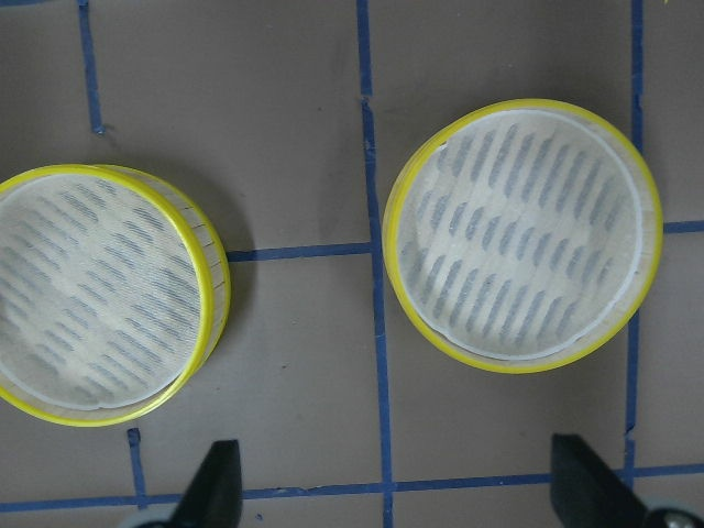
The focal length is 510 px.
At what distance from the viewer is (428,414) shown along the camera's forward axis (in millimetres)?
494

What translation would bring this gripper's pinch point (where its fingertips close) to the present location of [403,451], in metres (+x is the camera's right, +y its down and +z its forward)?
(0.033, 0.127, 0.339)

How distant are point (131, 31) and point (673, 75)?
0.478 metres

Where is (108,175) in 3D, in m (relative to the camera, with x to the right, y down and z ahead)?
(-0.200, -0.068, 0.405)

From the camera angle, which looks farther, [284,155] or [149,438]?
[149,438]

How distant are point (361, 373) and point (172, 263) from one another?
0.201 m

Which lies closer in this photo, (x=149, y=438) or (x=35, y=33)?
(x=35, y=33)

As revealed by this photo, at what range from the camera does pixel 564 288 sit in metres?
0.453

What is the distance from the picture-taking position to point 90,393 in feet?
1.496

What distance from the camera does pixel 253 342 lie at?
0.484m

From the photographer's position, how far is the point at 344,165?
46.1 cm

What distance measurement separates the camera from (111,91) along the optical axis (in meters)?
0.452

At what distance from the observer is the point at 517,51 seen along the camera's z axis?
445 mm

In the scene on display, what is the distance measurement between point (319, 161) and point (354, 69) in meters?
0.085

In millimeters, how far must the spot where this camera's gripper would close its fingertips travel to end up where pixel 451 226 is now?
308

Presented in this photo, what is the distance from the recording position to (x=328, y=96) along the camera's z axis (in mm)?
451

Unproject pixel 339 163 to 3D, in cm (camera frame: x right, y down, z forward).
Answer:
(-1.8, -8.8, 46.0)

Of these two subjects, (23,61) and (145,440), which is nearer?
(23,61)

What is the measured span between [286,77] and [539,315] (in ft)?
1.014

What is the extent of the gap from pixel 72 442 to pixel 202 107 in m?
0.351

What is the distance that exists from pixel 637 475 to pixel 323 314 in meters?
0.349

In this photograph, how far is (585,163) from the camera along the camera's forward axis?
433 millimetres

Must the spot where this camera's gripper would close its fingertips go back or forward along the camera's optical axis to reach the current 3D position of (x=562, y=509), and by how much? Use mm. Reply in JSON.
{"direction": "back", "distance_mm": 21}

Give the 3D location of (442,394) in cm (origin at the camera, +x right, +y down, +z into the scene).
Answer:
(8.1, 12.9, 49.1)

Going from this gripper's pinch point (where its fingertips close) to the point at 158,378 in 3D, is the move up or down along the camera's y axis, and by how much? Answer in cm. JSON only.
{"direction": "down", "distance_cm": 4.6}
